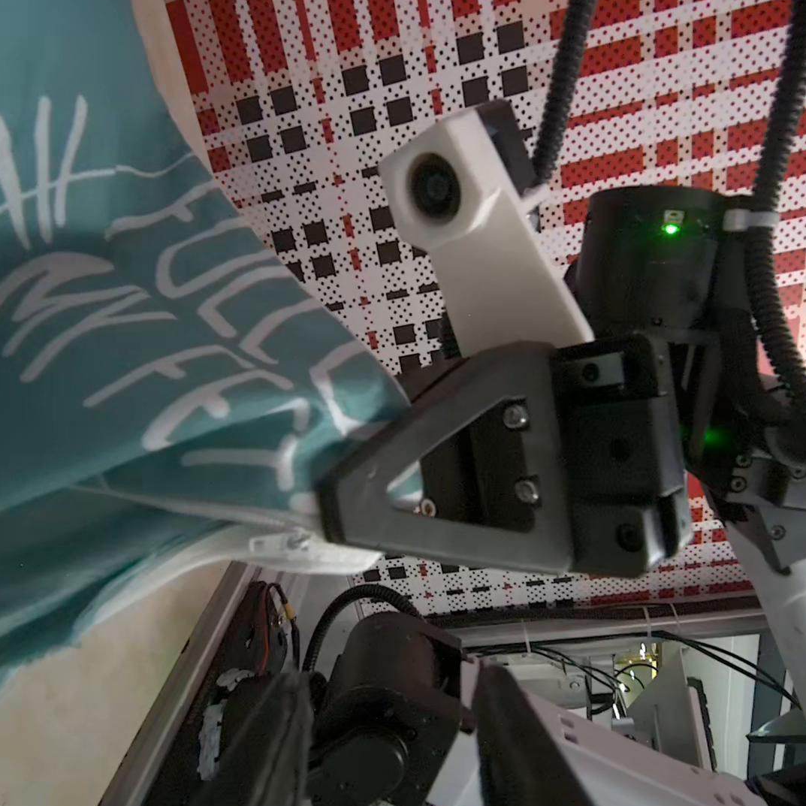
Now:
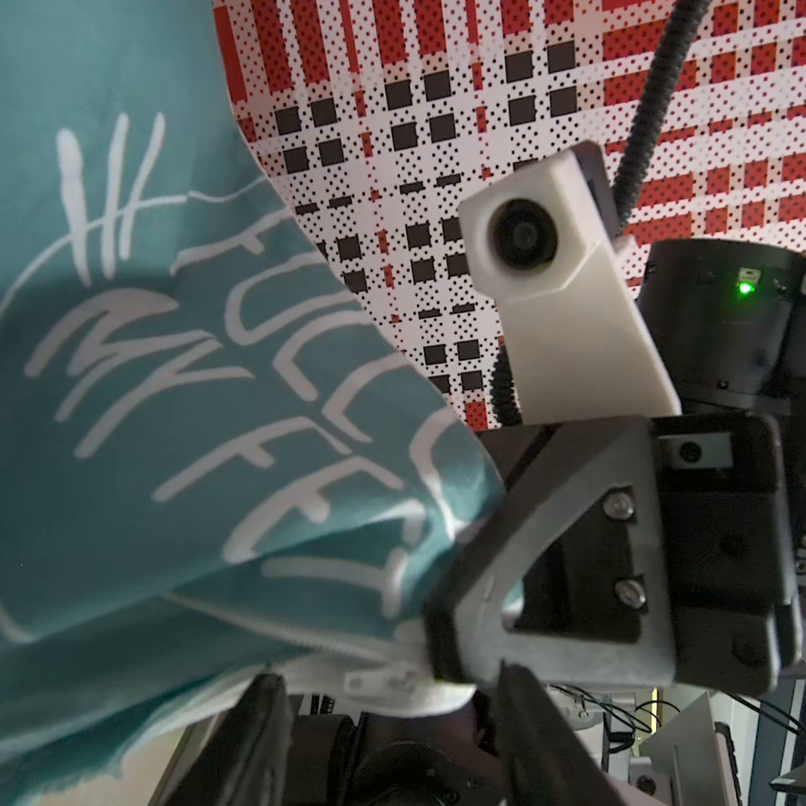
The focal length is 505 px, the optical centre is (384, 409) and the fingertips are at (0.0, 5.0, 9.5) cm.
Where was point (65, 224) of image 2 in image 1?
[1, 194]
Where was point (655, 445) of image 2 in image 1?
[557, 366]
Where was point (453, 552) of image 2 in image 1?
[347, 445]
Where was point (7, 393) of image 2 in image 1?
out of view
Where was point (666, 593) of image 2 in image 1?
[563, 492]
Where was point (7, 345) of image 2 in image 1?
out of view
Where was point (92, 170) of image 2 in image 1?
[20, 147]
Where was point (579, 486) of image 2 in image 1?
[471, 396]
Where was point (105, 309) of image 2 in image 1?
[46, 270]
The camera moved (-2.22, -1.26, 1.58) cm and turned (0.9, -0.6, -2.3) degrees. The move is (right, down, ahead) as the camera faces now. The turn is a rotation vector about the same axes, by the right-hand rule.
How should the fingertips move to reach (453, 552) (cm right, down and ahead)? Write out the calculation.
Match in image 1: (347, 445)
Lens distortion: small
Corrected for the turn = (347, 445) rotated by (-0.9, 0.6, 2.3) degrees = (351, 452)
Parallax in x = 351 − 453 = -102 px
Pixels from centre = 351 − 384 = -33 px
Depth = (focal length × move right − pixels from centre × move ahead) ÷ parallax = (505 × (-2.22) − (-33) × 1.58) ÷ (-102) = (-1121.1 − (-52.14)) ÷ (-102) = -1068.96 ÷ (-102) = 10.5 cm
Right of the camera ≈ 1.4 cm
Down from the camera ≈ 2.8 cm
Offset = (right, down, depth) − fingertips = (1.4, 2.8, 10.5) − (0.0, 5.0, 9.5) = (1.4, -2.2, 1.0) cm
If I closed now, would that point be between the fingertips? no
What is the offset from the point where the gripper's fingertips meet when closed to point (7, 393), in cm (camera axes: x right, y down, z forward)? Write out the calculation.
Match in image 1: out of view, so can't triangulate
Depth ≈ 9.4 cm
Right of the camera = (x − centre x) × depth ÷ focal length = (7 − 384) × 9.4 ÷ 505 = -7.0 cm
Down from the camera = (y − centre y) × depth ÷ focal length = (393 − 409) × 9.4 ÷ 505 = -0.3 cm
Offset = (right, down, depth) − fingertips = (-7.0, -0.3, 9.4) − (0.0, 5.0, 9.5) = (-7.0, -5.3, -0.1) cm
If I closed now, would that point be between the fingertips? no
